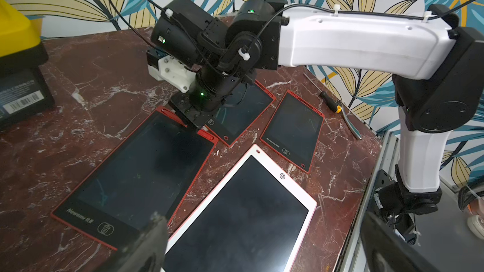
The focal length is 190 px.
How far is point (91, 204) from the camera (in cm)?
28.5
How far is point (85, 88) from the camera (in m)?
0.38
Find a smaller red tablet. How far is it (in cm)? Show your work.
Location: (292, 131)
Opposite edges: (272, 115), (316, 143)
Size in the image = sqrt((316 - 272)^2 + (143 - 115)^2) = 52 px
True size: about 14.3 cm
Distance = focal length * true size / size in the image = 190 * 14.3 / 52 = 52.2 cm
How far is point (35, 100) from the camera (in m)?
0.30
